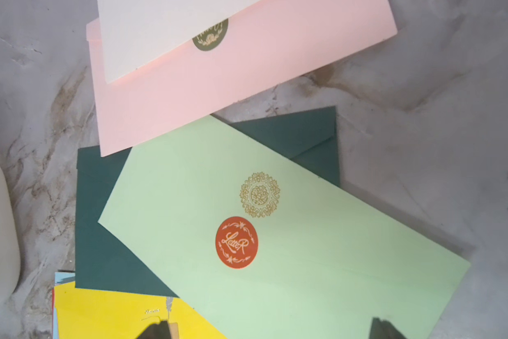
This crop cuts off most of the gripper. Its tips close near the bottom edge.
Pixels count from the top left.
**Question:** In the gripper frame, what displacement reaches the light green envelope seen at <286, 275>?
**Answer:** right by 0.9 cm, down by 3.9 cm, forward by 6.6 cm

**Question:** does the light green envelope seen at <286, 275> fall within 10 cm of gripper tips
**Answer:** yes

